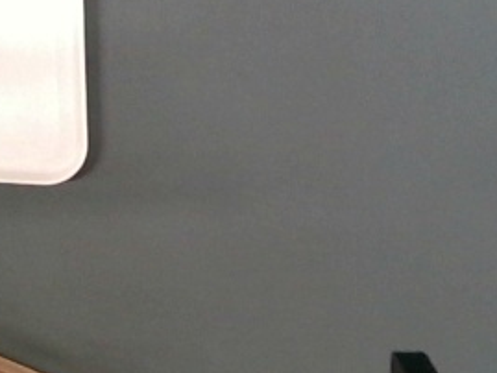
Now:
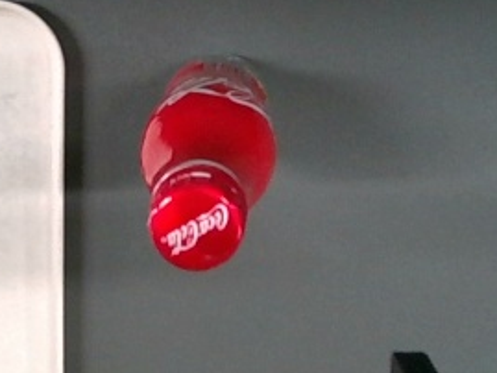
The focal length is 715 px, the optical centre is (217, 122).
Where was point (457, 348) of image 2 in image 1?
[396, 91]
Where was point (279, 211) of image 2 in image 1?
out of view
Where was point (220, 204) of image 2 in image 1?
out of view
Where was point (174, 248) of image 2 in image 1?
out of view
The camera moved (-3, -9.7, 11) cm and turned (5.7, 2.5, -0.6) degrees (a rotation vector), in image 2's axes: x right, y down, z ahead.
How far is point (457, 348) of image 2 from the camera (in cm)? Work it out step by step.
In image 1: (396, 91)
Lens distortion: small
With the camera's turn undone = (396, 91) rotated by (-5.7, -2.5, 0.6) degrees = (363, 164)
Disparity in y = 164 - 348 = -184 px
Pixels from centre = 164 - 122 = 42 px
Depth = (focal length · move down - pixels from centre · move ahead) / disparity = (715 · (-9.7) - 42 · 11) / (-184) = (-6935.5 - 462) / (-184) = -7397.5 / (-184) = 40.2 cm
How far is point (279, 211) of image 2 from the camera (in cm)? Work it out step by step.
In image 1: out of view, so can't triangulate
Depth by eye ≈ 38.0 cm
